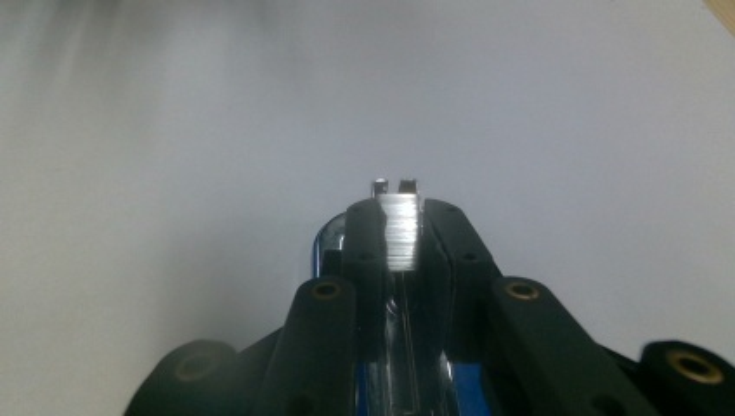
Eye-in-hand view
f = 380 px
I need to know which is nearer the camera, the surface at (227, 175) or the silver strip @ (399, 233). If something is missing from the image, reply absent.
silver strip @ (399, 233)
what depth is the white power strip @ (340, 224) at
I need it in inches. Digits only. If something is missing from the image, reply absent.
absent
